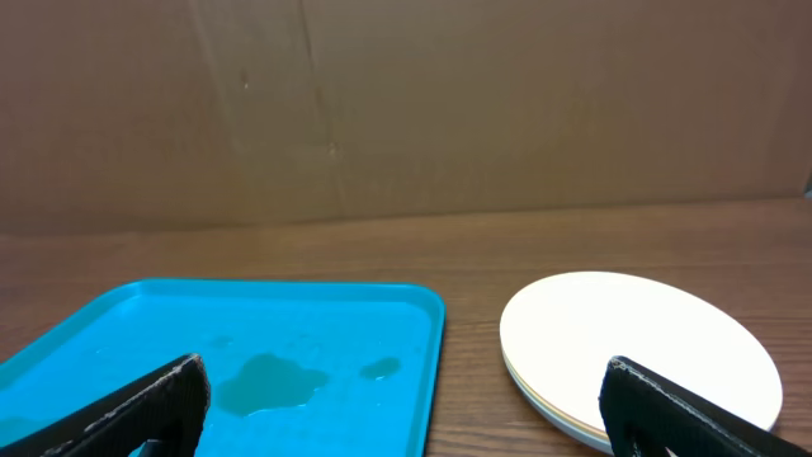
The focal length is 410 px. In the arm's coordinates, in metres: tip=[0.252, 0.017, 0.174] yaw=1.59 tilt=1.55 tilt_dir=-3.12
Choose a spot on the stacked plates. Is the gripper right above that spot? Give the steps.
Stacked plates: at (641, 343)
Spot straight below the gripper: below the picture
Error right in the picture: about 0.177 m
Error up in the picture: about 0.189 m
Picture right, in the arm's axes = (cos(yaw), sin(yaw)) = (cos(1.59), sin(1.59)) = (-0.019, 1.000)
Picture up, in the arm's axes = (-sin(yaw), cos(yaw)) = (-1.000, -0.019)
Move = error right * picture right + error up * picture up = 0.177 * (-0.019, 1.000) + 0.189 * (-1.000, -0.019) = (-0.192, 0.173) m
Goal = tip + move = (0.252, 0.017) + (-0.192, 0.173) = (0.060, 0.190) m
Length of the move = sqrt((-0.192)^2 + 0.173^2) = 0.258 m
Lined up (within 0.02 m)? 0.258 >= 0.02, so no
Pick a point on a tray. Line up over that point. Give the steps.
Tray: at (154, 331)
Spot straight below the gripper: below the picture
Error right in the picture: about -0.286 m
Error up in the picture: about 0.272 m
Picture right, in the arm's axes = (cos(yaw), sin(yaw)) = (cos(1.59), sin(1.59)) = (-0.019, 1.000)
Picture up, in the arm's axes = (-sin(yaw), cos(yaw)) = (-1.000, -0.019)
Move = error right * picture right + error up * picture up = -0.286 * (-0.019, 1.000) + 0.272 * (-1.000, -0.019) = (-0.267, -0.291) m
Goal = tip + move = (0.252, 0.017) + (-0.267, -0.291) = (-0.015, -0.274) m
Length of the move = sqrt((-0.267)^2 + (-0.291)^2) = 0.395 m
Lined up to begin with (within 0.02 m)? 0.395 >= 0.02, so no
